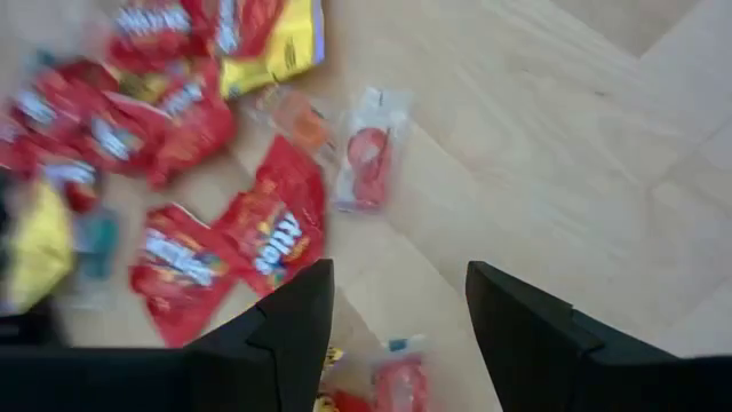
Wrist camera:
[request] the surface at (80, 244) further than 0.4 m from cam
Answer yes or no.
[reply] no
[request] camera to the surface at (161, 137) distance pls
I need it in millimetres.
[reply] 246 mm
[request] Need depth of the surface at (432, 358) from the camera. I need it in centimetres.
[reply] 18.0 cm
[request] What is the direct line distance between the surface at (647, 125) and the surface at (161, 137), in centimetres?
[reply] 27.7 cm
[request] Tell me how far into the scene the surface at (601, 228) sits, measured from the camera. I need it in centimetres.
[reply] 16.7 cm
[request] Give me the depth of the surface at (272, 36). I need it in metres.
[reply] 0.233 m
